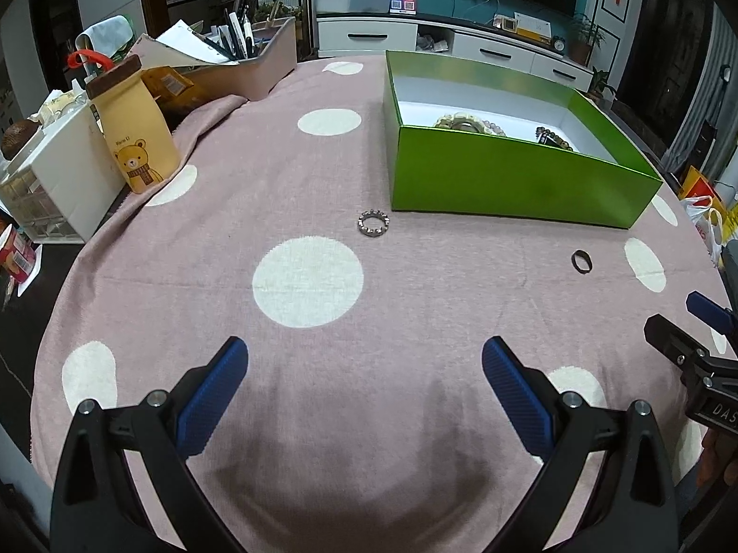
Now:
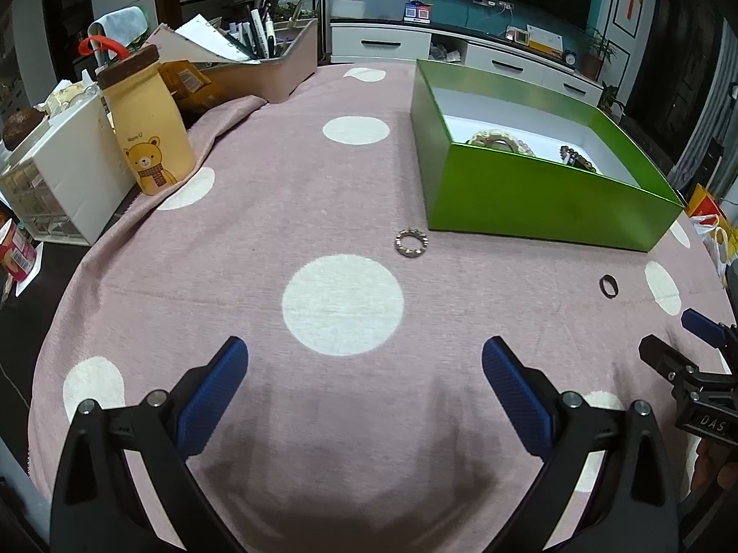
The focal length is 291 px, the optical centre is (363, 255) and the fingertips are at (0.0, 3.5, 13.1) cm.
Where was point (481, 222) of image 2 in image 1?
[445, 201]
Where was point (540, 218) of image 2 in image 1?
[503, 195]
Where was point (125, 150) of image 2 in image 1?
[114, 153]
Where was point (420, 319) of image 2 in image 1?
[379, 293]
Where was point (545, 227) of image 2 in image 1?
[513, 205]
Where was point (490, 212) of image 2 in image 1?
[450, 190]
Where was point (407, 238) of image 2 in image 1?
[370, 219]
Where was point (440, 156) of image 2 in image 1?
[395, 140]
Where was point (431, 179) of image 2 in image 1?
[392, 163]
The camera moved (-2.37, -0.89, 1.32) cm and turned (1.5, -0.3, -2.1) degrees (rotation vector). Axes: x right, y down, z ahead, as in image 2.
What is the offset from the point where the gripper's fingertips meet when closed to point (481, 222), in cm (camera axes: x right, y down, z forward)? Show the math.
Same point in image 1: (445, 201)
Lens distortion: too large to triangulate
Estimated depth: about 19.4 cm
Right of the camera: about 8.4 cm
Down from the camera: about -2.4 cm
Offset = (right, down, depth) - fingertips = (8.4, -2.4, 19.4) - (0.0, 3.5, 13.1) = (8.4, -5.9, 6.3) cm
Between the fingers? no
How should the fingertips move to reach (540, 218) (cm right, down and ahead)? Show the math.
Same point in image 1: (503, 195)
Lens distortion: too large to triangulate
Estimated depth: about 18.5 cm
Right of the camera: about 13.1 cm
Down from the camera: about -2.8 cm
Offset = (right, down, depth) - fingertips = (13.1, -2.8, 18.5) - (0.0, 3.5, 13.1) = (13.1, -6.3, 5.4) cm
Between the fingers? no
